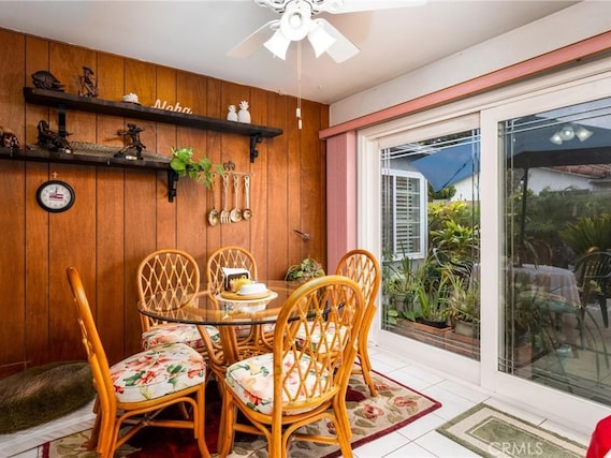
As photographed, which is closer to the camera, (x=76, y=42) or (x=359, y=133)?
(x=76, y=42)

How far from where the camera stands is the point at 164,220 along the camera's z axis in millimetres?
2736

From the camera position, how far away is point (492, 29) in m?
2.20

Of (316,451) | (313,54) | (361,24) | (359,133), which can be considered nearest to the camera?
(316,451)

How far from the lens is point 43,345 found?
2297mm

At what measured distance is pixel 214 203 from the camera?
9.72 feet

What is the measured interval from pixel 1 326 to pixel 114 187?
3.64 ft

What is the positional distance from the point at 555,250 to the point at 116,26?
304cm

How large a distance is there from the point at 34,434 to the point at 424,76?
3426mm

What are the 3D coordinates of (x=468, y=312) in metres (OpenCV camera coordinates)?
(1.23, 0.63, 2.66)

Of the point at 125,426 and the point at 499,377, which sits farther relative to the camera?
the point at 499,377

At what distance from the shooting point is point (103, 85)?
2484 millimetres

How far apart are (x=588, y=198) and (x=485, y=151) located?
2.16ft

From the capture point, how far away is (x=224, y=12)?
2.00 m

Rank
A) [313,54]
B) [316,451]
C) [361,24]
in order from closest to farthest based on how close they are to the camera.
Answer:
[316,451] < [361,24] < [313,54]

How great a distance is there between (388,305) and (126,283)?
223 centimetres

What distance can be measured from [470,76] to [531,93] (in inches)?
16.1

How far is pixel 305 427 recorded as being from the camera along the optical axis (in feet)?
6.51

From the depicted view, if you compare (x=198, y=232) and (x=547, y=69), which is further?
(x=198, y=232)

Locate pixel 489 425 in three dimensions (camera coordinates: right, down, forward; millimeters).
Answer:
(1050, 1125, 2022)

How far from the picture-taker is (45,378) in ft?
6.75

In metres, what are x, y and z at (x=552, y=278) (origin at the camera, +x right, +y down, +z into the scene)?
(1.52, 0.30, 2.19)

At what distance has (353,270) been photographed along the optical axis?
2678 millimetres
